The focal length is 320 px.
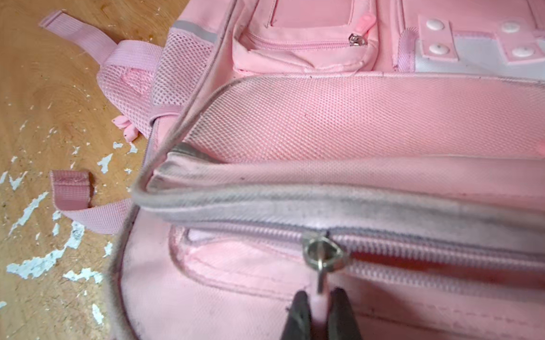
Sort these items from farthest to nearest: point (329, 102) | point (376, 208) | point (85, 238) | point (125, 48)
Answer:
1. point (125, 48)
2. point (85, 238)
3. point (329, 102)
4. point (376, 208)

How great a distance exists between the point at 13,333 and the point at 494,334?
0.308 metres

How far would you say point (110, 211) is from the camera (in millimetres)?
289

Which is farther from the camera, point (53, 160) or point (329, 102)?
point (53, 160)

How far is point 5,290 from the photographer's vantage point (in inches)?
11.20

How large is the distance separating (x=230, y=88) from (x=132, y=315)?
0.116 m

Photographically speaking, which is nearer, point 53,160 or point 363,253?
point 363,253

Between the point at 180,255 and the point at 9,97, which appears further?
the point at 9,97

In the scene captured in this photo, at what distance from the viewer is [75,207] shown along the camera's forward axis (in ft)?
0.980

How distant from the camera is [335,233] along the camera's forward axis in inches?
4.07

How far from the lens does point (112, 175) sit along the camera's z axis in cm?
30.4

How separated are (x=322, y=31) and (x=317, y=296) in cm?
20.2

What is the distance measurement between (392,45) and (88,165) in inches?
10.96

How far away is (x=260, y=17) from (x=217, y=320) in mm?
212

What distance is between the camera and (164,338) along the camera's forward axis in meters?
0.121

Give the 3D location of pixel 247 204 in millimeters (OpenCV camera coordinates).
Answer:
(-7, 10, 114)

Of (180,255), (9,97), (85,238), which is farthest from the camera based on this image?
(9,97)

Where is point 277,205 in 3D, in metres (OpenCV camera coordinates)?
(0.002, 0.010, 0.110)

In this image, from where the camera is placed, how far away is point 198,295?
0.407 ft

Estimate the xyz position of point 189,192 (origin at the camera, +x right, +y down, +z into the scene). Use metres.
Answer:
(-0.029, 0.007, 0.125)

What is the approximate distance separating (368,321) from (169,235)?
8.1cm

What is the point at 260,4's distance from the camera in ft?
0.852

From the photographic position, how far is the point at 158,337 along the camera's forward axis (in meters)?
0.121
